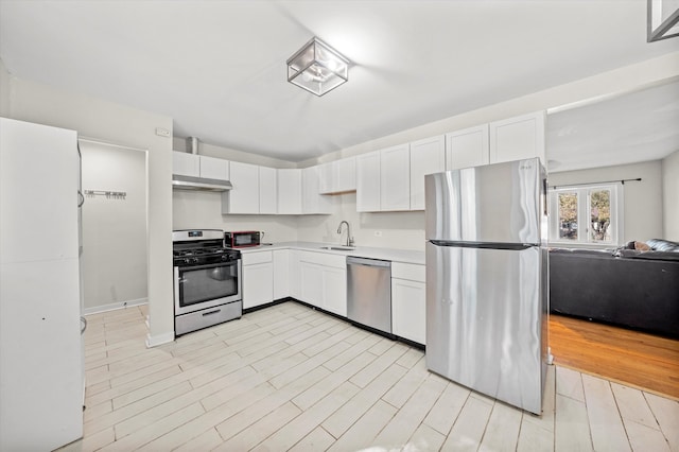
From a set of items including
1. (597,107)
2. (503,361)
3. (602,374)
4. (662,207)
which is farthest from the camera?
(662,207)

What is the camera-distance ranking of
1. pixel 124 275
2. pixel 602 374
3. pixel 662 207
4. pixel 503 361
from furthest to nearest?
1. pixel 662 207
2. pixel 124 275
3. pixel 602 374
4. pixel 503 361

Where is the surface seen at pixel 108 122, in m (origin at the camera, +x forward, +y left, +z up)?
(2.51, 2.27, 1.02)

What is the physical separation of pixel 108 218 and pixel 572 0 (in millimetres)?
5195

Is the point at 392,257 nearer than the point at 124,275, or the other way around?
the point at 392,257

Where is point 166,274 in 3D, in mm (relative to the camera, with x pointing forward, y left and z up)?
(2857, 1943, -541)

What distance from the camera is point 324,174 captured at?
411 centimetres

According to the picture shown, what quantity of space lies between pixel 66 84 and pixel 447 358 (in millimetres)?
4008

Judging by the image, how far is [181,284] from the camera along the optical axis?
296 centimetres

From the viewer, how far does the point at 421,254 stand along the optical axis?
3076mm

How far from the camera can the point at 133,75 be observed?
6.89ft

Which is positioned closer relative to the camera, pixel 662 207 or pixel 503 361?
pixel 503 361

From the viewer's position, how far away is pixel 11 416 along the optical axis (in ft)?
4.50

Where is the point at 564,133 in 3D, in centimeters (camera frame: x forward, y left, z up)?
(336, -297, 122)

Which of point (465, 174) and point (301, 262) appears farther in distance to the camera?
point (301, 262)

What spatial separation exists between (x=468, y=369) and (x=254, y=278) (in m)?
2.78

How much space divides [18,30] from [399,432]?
349 cm

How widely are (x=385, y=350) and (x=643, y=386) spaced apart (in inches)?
79.0

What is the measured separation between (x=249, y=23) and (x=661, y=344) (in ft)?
15.6

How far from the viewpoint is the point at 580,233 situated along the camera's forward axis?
6160mm

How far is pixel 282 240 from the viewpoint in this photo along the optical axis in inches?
191

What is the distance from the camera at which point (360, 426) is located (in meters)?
1.66

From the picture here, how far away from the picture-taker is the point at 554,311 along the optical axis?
11.7 ft
